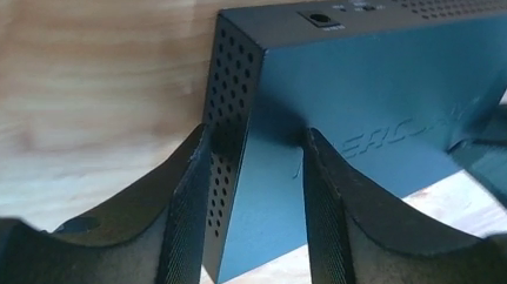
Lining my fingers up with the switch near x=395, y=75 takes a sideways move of 0.047 m right.
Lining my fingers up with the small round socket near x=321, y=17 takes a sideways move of 0.020 m right.
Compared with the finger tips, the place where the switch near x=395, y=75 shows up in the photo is higher.
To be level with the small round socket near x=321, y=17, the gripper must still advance 0.027 m.
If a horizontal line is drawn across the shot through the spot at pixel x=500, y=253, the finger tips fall above it.
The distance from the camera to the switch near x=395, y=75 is 0.158 m.
